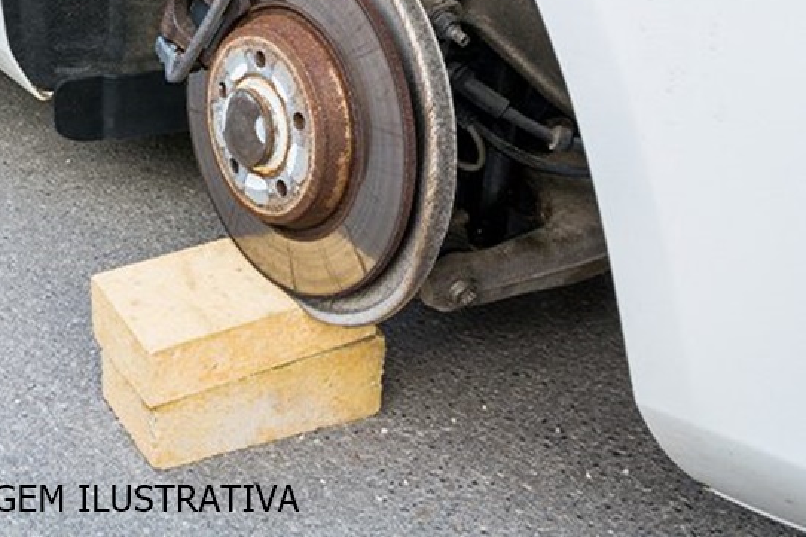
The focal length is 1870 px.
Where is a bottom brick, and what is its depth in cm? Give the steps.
Position in the image: (252, 403)
Opposite edges: (127, 427), (379, 380)
Apparent size = sqrt((379 - 127)**2 + (427 - 380)**2) = 256 px
True size ~ 21.8 cm
Depth = focal length * true size / apparent size = 1870 * 21.8 / 256 = 159.2 cm
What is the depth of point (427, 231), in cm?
142.3
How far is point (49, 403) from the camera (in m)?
1.64
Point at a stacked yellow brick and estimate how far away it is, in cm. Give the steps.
Position in the image: (222, 356)
Opposite edges: (94, 329), (379, 391)
Apparent size = sqrt((379 - 94)**2 + (391 - 329)**2) = 292 px
True size ~ 24.6 cm
Depth = focal length * true size / apparent size = 1870 * 24.6 / 292 = 157.5 cm
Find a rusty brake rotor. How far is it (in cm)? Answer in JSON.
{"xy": [316, 110], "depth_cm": 145.6}
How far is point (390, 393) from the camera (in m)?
1.68
